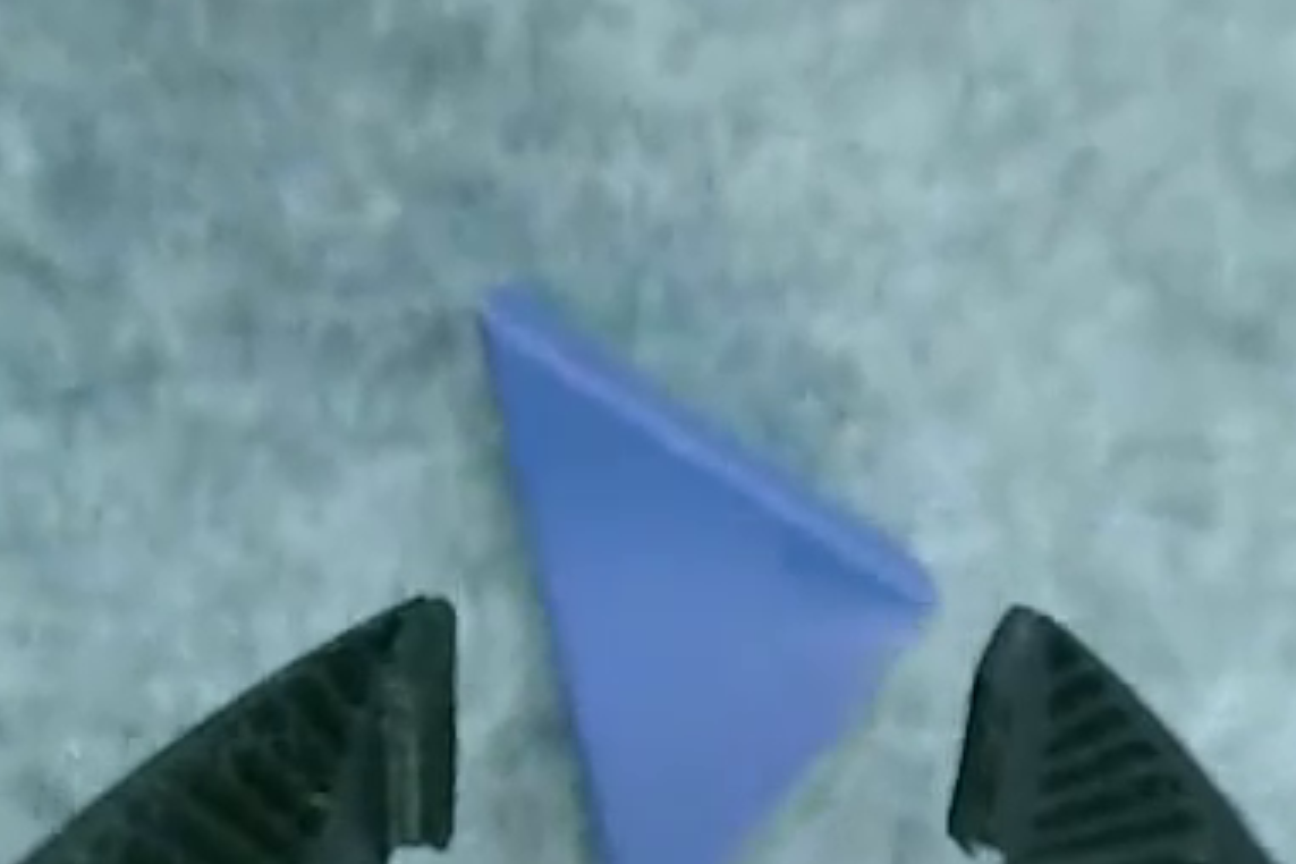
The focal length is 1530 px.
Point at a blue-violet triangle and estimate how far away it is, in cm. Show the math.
Position in the image: (699, 600)
Edges: (552, 628), (903, 547)
Span in the image = sqrt((903 - 552)^2 + (628 - 547)^2) = 360 px
True span ≈ 3.1 cm
Depth = focal length * true span / span in the image = 1530 * 3.1 / 360 = 13.2 cm
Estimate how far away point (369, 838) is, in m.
0.10
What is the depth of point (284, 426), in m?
0.14
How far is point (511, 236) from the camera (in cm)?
13.3
